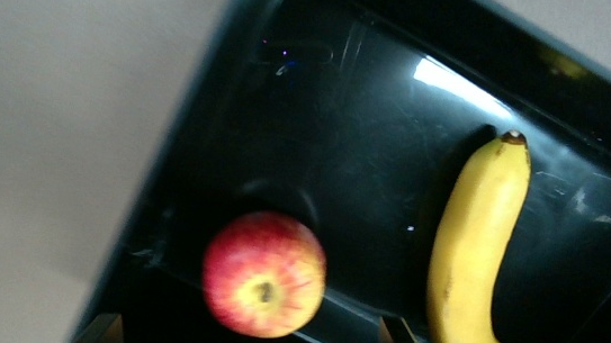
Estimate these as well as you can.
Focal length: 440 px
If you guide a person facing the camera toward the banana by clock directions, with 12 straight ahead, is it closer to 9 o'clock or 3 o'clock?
9 o'clock.
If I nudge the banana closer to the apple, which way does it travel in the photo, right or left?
Left.
